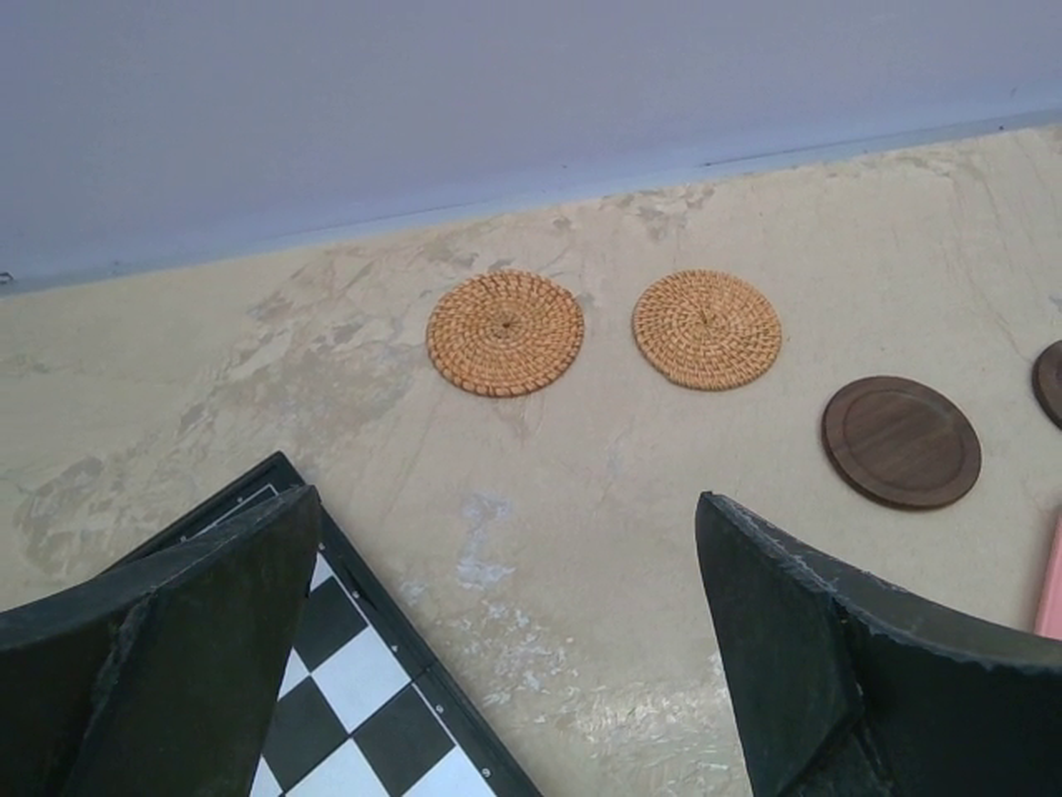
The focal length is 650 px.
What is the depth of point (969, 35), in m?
0.50
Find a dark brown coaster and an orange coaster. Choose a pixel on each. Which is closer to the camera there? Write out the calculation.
Dark brown coaster: pixel (901, 444), depth: about 38.1 cm
Orange coaster: pixel (506, 327), depth: about 44.4 cm
Comparison: 38.1 < 44.4
Closer to the camera: dark brown coaster
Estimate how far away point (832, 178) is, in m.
0.52
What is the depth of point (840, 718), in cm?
8.0
